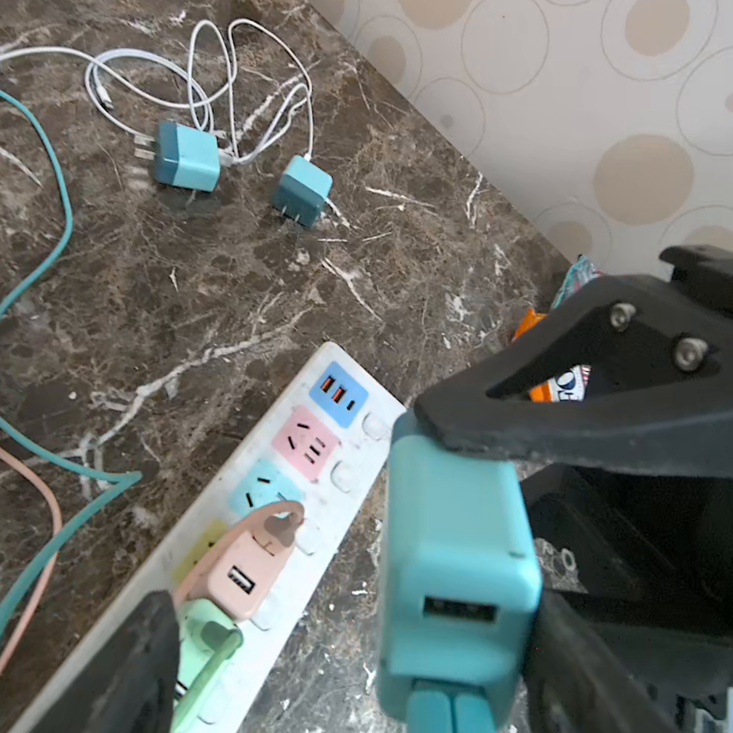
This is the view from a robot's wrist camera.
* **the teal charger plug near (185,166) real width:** 5 cm.
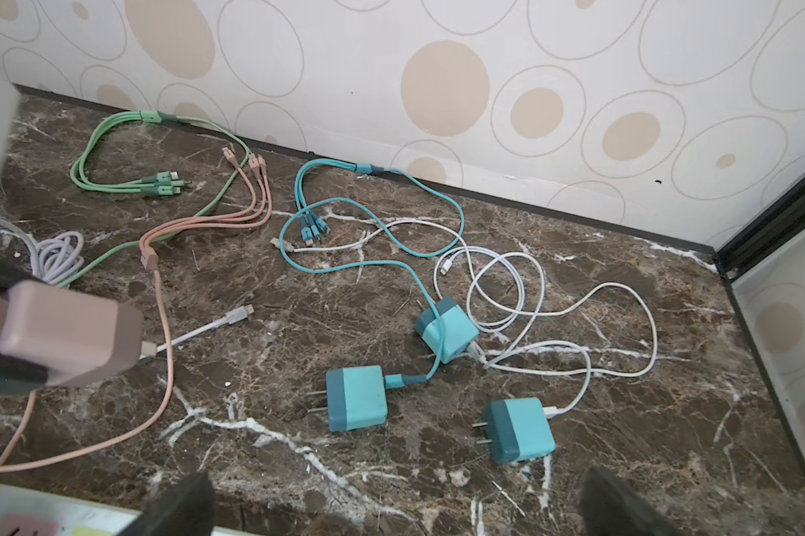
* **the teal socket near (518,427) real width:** 5 cm.
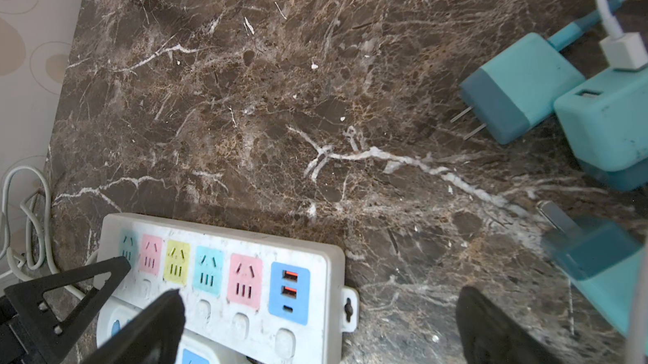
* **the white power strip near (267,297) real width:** 9 cm.
